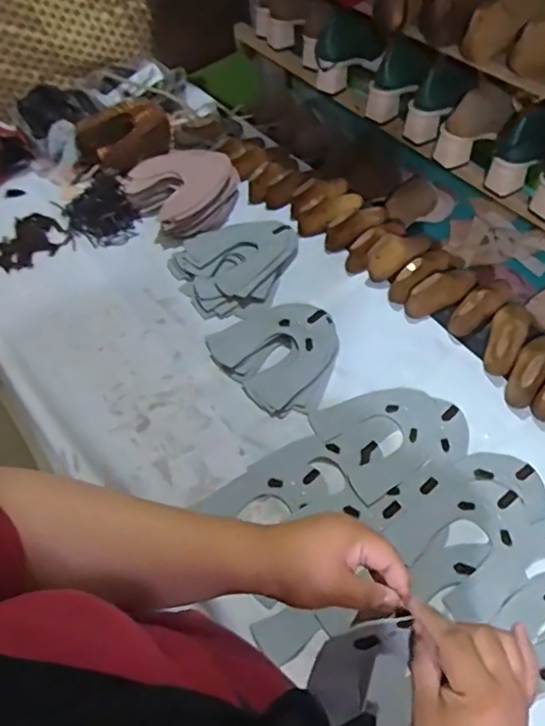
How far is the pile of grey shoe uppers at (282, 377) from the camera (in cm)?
89.0
